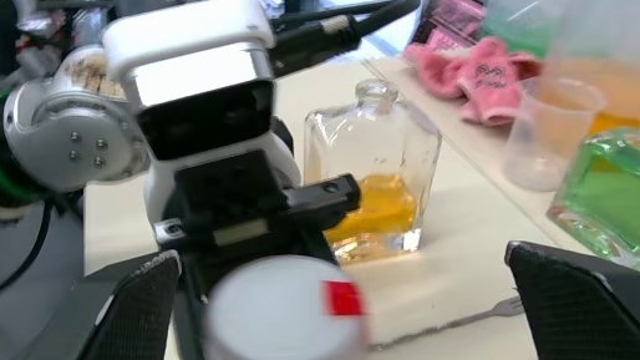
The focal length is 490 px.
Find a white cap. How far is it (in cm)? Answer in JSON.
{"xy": [285, 349], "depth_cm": 10.7}
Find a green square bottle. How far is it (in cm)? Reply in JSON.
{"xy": [625, 198], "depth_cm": 38.1}
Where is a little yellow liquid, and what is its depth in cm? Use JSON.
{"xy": [374, 231], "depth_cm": 38.0}
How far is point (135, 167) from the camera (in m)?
0.252
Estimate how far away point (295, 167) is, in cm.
20.1
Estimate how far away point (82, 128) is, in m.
0.229
